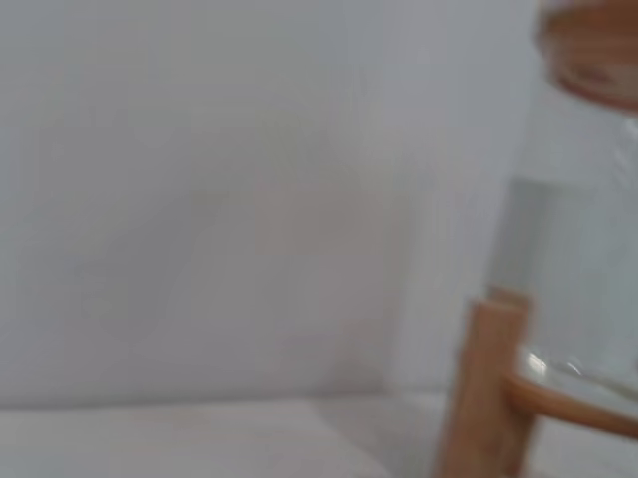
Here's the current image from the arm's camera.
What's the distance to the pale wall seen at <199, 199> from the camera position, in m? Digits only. 0.446
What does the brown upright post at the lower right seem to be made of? It seems to be made of wood.
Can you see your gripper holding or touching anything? No, neither your gripper nor anything held in it can be clearly made out in this blurry view.
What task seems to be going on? It isn't clear, as the view is blurry and mostly shows a plain wall, though you may be moving near the items on the right.
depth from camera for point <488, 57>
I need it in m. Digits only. 0.543
